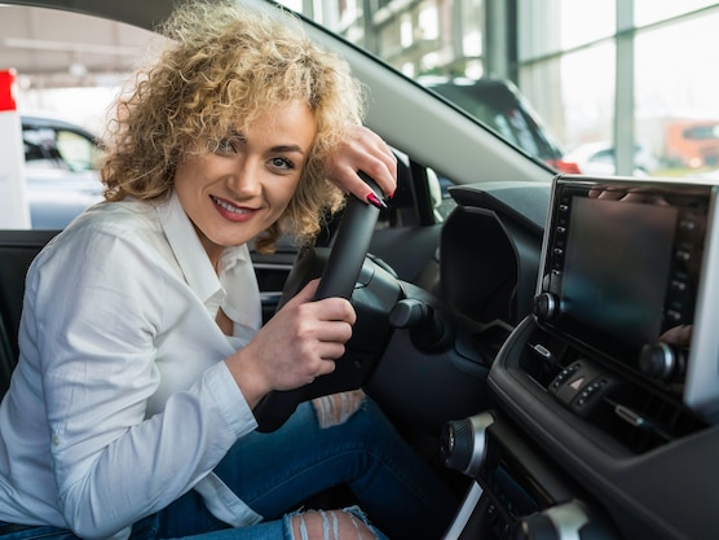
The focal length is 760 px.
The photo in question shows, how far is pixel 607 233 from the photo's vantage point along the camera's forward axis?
889mm

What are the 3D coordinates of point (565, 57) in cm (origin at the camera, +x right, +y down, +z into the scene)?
(216, -222, 799)

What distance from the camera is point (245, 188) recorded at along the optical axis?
1.08 m

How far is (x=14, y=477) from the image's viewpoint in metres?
1.09

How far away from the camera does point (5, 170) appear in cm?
349

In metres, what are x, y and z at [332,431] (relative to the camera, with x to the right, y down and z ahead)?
(-0.05, 0.28, 1.34)

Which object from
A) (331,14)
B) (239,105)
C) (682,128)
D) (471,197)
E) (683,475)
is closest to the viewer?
(683,475)

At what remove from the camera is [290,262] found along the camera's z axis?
85.2 inches

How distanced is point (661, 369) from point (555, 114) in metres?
8.27

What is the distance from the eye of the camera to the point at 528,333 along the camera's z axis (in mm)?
1087

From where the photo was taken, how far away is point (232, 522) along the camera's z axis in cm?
121

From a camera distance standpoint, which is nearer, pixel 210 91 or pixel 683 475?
pixel 683 475

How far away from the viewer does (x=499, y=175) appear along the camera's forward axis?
4.66 feet

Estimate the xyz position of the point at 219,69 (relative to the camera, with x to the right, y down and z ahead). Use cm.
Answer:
(-21, -29, 112)

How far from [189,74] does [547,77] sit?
8.08 metres

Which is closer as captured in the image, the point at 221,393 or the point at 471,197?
the point at 221,393

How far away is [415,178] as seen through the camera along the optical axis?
181cm

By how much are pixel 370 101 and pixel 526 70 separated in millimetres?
8298

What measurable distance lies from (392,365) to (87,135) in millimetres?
4610

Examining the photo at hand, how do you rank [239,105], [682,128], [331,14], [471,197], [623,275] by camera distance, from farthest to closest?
1. [331,14]
2. [682,128]
3. [471,197]
4. [239,105]
5. [623,275]

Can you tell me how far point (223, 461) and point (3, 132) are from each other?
277 centimetres

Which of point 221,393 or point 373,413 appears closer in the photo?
point 221,393

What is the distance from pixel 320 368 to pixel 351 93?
1.62ft
